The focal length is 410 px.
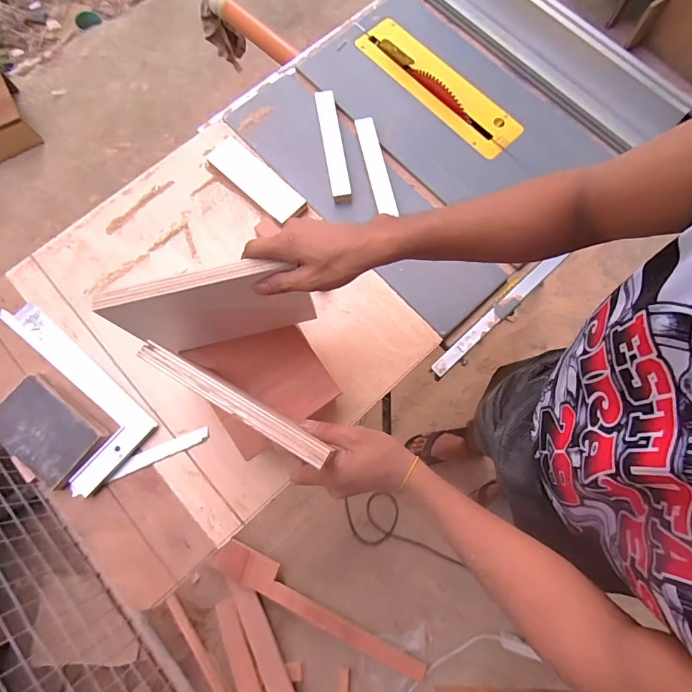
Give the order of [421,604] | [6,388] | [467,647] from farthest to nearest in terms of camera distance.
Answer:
[421,604] > [467,647] > [6,388]

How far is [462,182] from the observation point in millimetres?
692

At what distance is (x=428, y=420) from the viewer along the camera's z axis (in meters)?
1.390

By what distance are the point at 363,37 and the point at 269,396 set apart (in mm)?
698

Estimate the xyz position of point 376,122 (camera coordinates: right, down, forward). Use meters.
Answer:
(0.054, -0.396, 0.718)

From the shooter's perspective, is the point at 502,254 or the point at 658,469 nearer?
the point at 658,469

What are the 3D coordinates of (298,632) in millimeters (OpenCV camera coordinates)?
(-139, 857, 1220)

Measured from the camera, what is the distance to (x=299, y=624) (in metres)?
1.230

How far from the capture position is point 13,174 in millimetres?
1666

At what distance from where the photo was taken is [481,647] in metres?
1.092

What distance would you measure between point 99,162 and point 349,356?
1.650 m

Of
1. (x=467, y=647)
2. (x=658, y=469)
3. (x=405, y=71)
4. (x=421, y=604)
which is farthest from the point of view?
(x=421, y=604)

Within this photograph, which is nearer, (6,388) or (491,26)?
(6,388)

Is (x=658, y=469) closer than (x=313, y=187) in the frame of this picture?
Yes

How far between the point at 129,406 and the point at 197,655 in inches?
39.92

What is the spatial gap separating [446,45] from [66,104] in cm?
174.7

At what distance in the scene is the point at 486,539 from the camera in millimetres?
400

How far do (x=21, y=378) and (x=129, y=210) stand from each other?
0.313 metres

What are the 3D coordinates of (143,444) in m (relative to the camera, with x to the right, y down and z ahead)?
(-0.296, 0.144, 0.611)

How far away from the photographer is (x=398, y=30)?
759 millimetres

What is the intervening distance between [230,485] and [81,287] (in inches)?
15.68

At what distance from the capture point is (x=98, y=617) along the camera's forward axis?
3.551 ft

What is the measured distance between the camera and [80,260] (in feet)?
2.231
